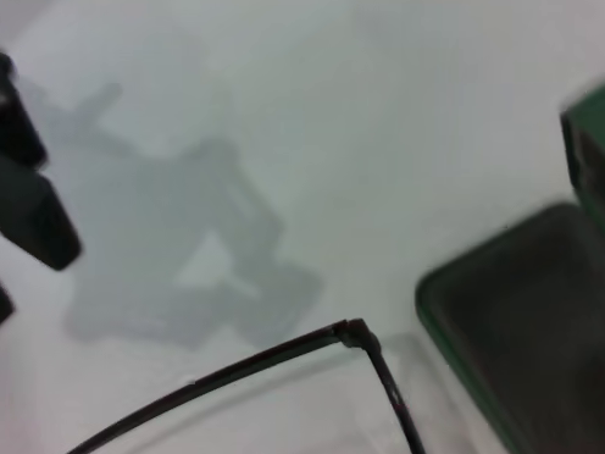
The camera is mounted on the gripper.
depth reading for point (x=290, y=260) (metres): 0.260
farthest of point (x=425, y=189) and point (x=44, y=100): point (x=44, y=100)
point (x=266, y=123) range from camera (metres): 0.279
